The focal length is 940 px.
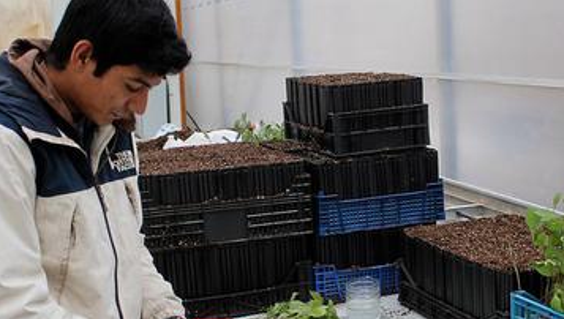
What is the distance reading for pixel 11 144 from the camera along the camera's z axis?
1480 millimetres

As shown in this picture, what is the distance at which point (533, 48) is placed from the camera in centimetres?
410

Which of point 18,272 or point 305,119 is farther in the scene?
point 305,119

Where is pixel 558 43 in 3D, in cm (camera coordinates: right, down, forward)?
(114, -48, 391)

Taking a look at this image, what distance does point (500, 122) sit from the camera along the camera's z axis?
4401 millimetres

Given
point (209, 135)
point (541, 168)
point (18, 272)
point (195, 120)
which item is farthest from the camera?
point (195, 120)

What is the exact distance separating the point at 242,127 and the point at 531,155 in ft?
8.88

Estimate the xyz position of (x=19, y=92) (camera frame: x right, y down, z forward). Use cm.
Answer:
(-43, -11, 155)

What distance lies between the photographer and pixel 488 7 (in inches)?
174

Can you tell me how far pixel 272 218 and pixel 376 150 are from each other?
0.40 metres

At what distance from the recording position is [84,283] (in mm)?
1598

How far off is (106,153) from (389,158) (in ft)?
4.38

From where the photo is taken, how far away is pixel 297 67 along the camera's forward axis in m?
7.39

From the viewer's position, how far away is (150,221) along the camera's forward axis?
8.91 feet

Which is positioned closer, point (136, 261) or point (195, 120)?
point (136, 261)

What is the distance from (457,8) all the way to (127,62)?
11.3 feet

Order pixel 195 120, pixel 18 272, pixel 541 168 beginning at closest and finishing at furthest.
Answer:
1. pixel 18 272
2. pixel 541 168
3. pixel 195 120

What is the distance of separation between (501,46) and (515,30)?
0.14 m

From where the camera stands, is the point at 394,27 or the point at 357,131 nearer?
the point at 357,131

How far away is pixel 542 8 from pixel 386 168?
1517 millimetres

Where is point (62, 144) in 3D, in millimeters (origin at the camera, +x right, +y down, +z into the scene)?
(-358, -24, 1544)

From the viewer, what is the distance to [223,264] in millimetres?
2757

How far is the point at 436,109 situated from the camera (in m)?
4.97
